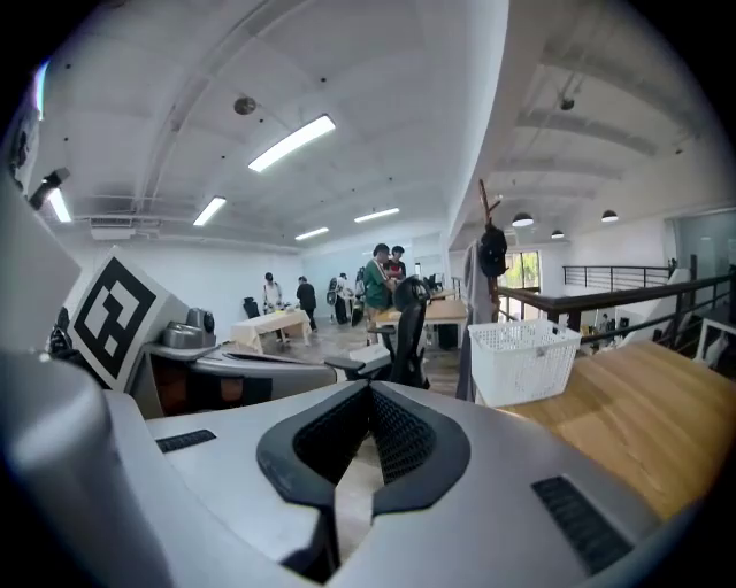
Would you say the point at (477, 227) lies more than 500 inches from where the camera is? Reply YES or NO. NO
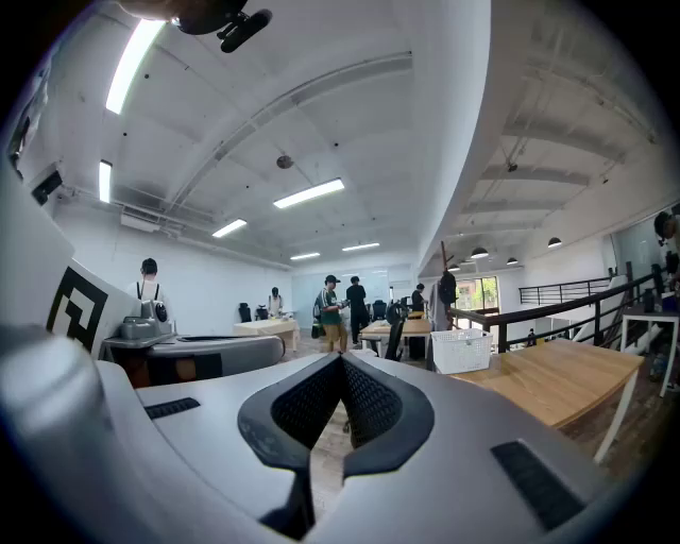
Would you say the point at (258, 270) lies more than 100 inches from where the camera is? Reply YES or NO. YES
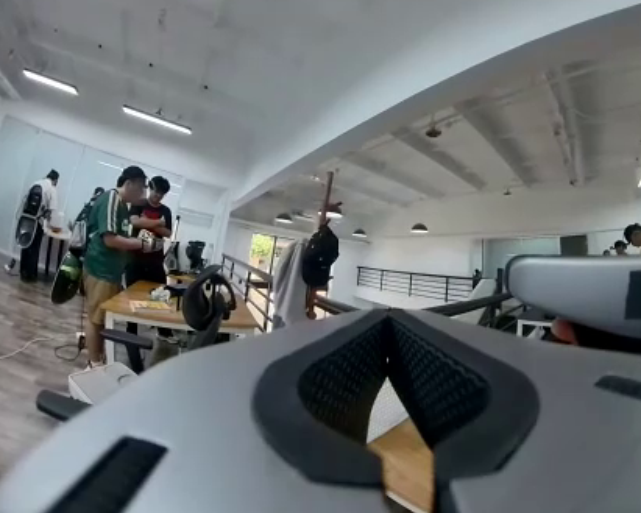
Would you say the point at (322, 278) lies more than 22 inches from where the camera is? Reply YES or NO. YES
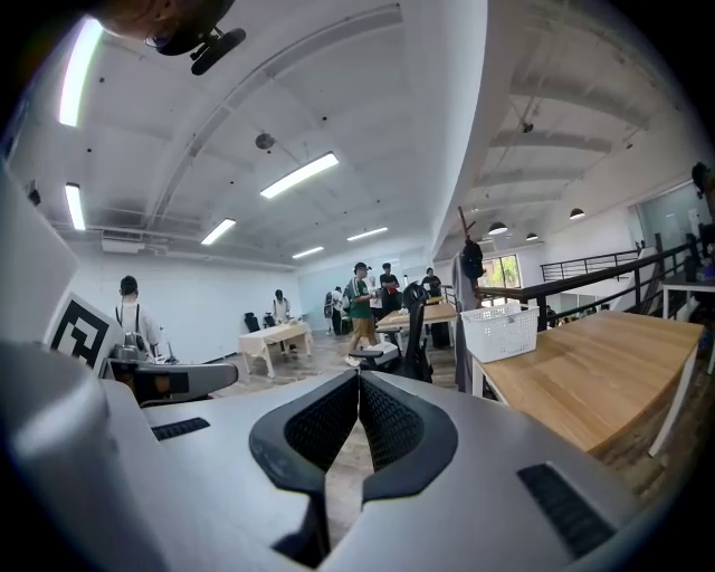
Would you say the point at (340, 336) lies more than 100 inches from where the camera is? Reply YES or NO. YES
